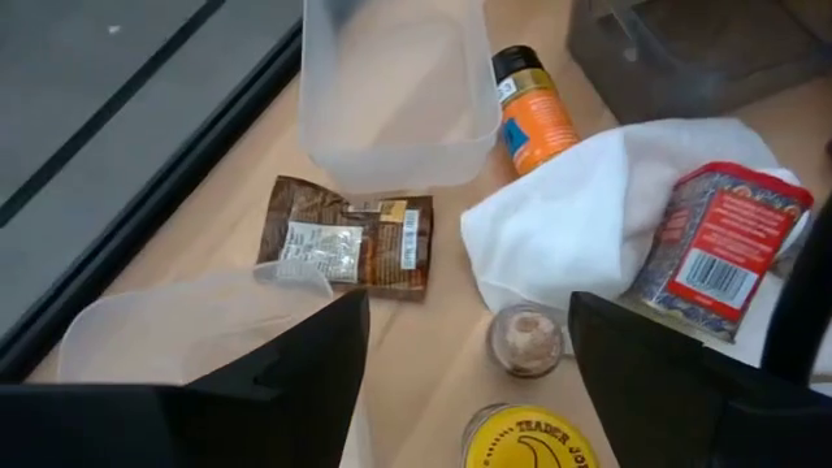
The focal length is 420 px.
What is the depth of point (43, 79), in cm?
140.3
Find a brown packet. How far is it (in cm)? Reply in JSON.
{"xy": [346, 239], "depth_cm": 29.1}
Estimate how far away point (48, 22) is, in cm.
150.2
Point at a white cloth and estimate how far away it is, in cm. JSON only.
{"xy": [586, 213], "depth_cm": 22.7}
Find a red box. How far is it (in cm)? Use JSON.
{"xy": [722, 241], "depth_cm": 20.2}
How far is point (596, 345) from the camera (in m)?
0.09
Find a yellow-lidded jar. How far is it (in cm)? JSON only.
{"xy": [528, 440], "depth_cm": 15.4}
